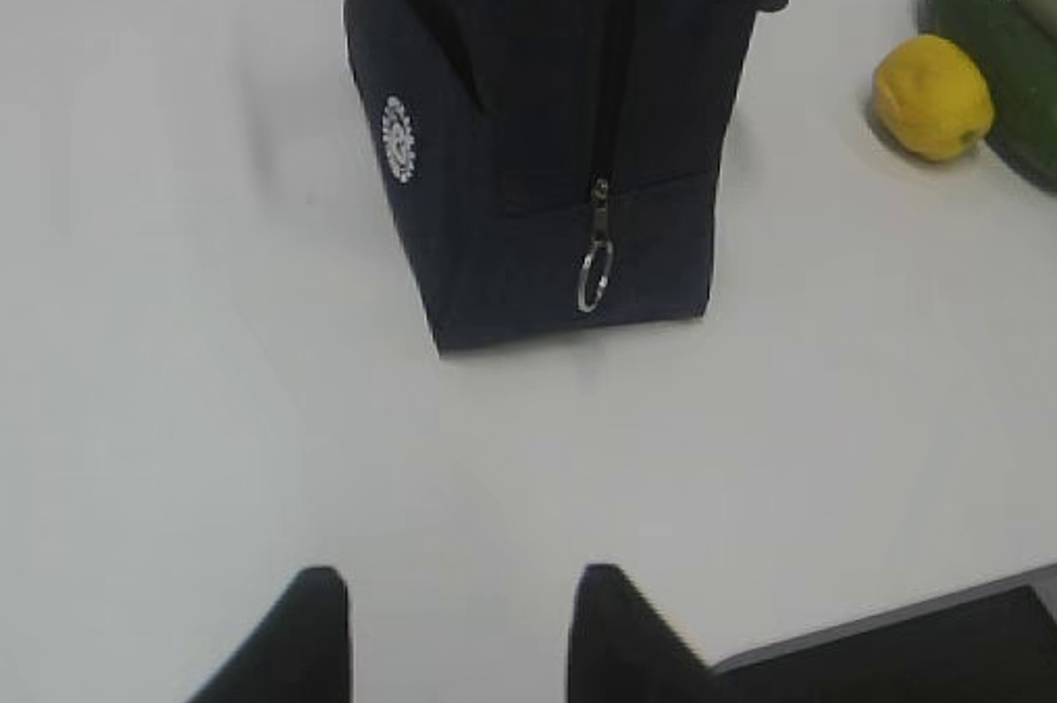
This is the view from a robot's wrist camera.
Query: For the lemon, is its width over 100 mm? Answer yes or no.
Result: no
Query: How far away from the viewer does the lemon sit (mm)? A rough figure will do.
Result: 472 mm
